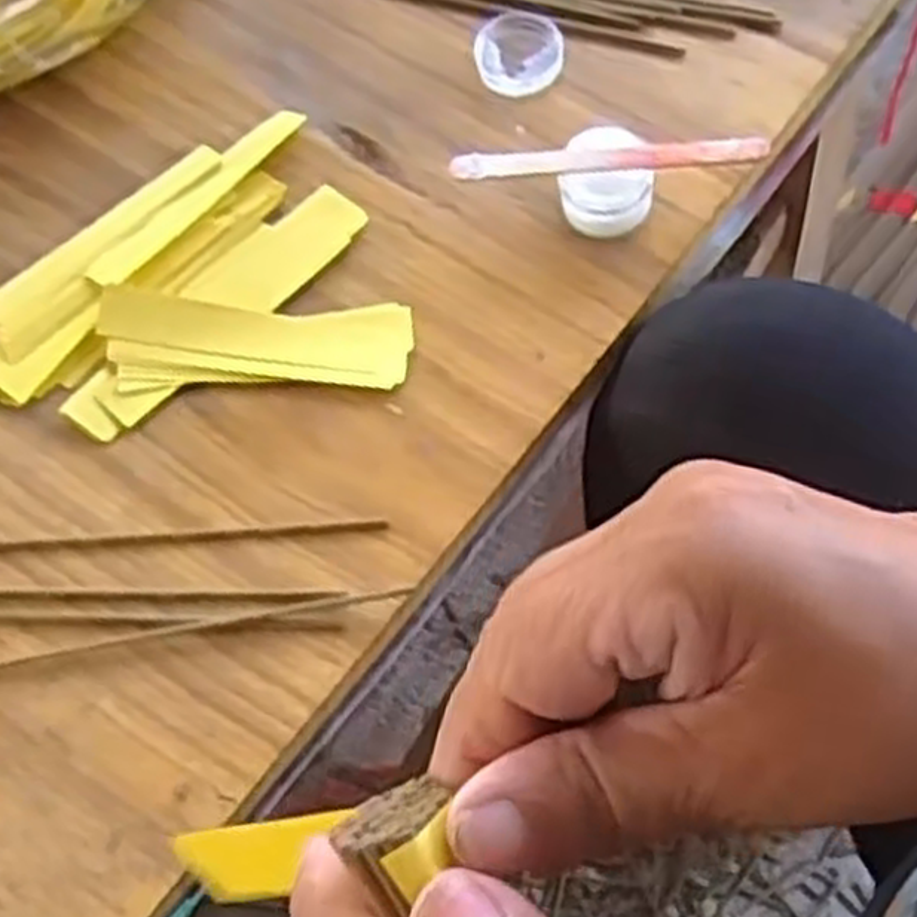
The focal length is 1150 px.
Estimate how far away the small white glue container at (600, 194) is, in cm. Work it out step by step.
Endpoints: (606, 122), (605, 241)
Physical size ≈ 4.7 cm
Size in pixels = √((606 − 605)² + (241 − 122)²) = 119 px
Depth = focal length × physical size ÷ size in pixels = 1150 × 4.7 ÷ 119 = 45.4 cm
